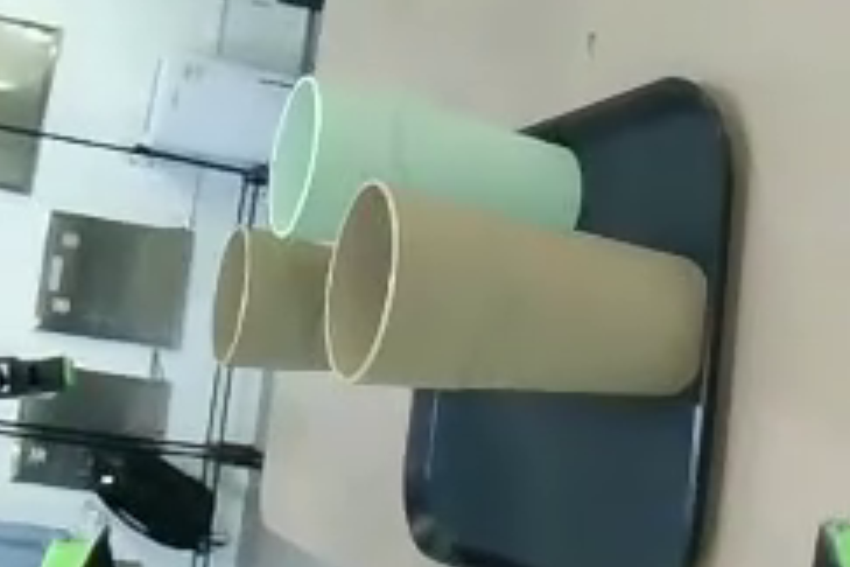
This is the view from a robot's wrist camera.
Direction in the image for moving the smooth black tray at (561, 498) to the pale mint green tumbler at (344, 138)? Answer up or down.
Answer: Up.
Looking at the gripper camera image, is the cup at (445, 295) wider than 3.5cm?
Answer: Yes.
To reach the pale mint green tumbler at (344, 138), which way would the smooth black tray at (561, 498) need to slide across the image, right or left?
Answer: Left.
